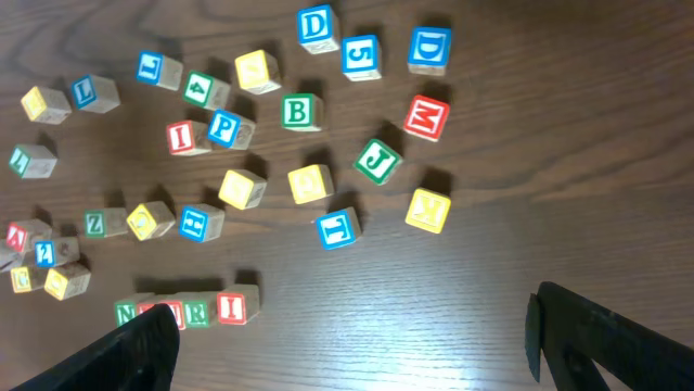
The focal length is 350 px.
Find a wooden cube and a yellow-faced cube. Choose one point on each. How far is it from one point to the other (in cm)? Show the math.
Wooden cube: pixel (244, 186), depth: about 33.6 cm
Yellow-faced cube: pixel (309, 178), depth: about 31.8 cm
Difference in the image plane: about 6.4 cm
Depth difference = 33.6 - 31.8 = 1.8 cm
Distance = sqrt(difference in the image plane^2 + depth difference^2) = sqrt(6.4^2 + 1.8^2) = 6.6 cm
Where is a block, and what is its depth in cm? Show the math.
Location: (429, 206)
Edge pixels: (410, 204), (446, 217)
Span in the image = sqrt((446 - 410)^2 + (217 - 204)^2) = 38 px
Actual span: about 3.1 cm
Depth = focal length * actual span / span in the image = 350 * 3.1 / 38 = 28.6 cm
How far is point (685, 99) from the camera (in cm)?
26.4
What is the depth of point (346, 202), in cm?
34.1
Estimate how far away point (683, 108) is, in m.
0.264
